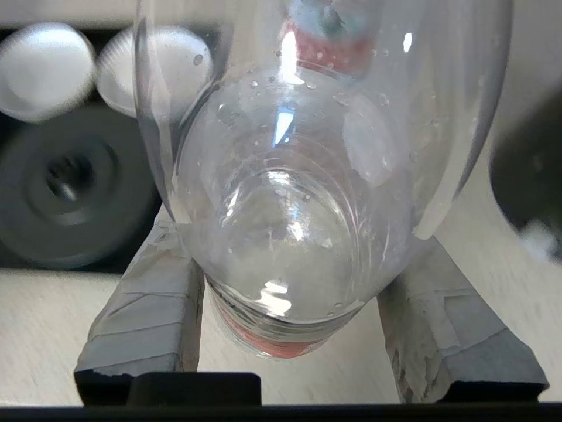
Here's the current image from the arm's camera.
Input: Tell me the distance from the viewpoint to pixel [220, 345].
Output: 25.9 cm
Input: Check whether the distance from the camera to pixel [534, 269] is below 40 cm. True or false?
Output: true
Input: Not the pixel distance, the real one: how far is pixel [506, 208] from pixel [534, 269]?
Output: 4.6 cm
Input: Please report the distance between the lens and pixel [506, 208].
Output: 28.7 cm
